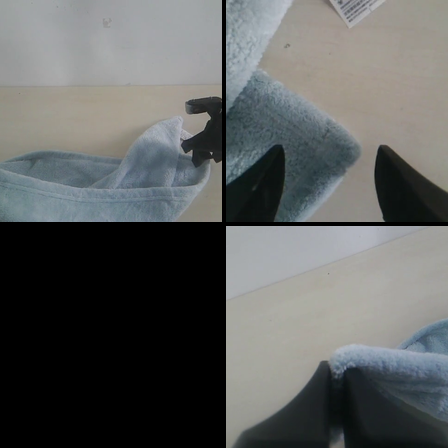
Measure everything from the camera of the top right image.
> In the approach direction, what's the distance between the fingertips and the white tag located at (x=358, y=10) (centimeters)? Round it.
Looks like 3 cm.
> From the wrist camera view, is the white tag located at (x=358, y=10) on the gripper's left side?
no
